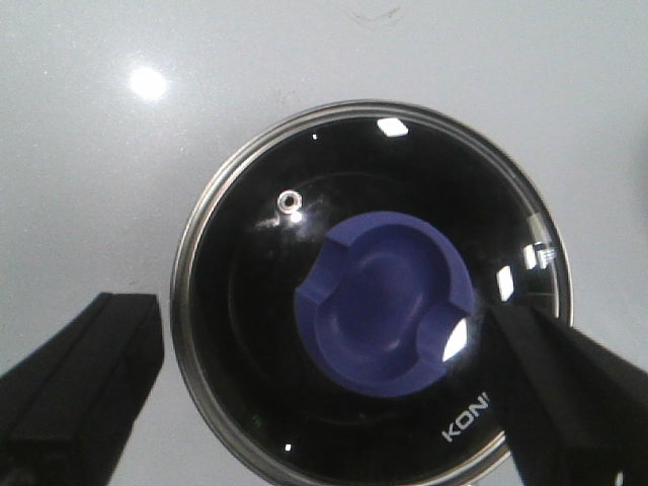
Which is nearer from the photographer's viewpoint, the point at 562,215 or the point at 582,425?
the point at 582,425

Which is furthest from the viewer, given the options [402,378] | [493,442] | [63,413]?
[493,442]

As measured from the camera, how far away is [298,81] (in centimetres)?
32.0

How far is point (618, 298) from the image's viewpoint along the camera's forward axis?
307 millimetres

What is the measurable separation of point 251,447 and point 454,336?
0.099 meters

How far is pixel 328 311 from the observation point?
168 millimetres

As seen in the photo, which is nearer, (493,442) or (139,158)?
(493,442)

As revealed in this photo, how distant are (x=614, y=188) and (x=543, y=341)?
0.874ft

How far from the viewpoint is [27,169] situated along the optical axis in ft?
1.017

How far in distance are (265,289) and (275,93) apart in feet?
0.408

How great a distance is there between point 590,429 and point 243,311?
23.5 centimetres

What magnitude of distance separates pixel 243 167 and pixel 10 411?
159mm

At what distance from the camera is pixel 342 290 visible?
6.70 inches

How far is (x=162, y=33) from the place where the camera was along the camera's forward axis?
0.323 m

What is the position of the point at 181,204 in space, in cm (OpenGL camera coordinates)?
(-8.9, 1.0, -30.9)

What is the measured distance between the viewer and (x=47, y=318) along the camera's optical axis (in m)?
0.299

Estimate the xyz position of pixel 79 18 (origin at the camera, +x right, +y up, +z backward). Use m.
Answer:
(-0.158, 0.130, -0.323)

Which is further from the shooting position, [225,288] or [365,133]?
[225,288]

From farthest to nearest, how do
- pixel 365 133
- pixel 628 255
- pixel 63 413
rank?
1. pixel 628 255
2. pixel 365 133
3. pixel 63 413

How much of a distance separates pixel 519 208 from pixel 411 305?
3.79 inches

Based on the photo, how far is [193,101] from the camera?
31.7 cm

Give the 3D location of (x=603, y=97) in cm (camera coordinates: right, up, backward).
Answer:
(18.0, 7.9, -32.2)

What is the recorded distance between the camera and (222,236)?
0.232 metres
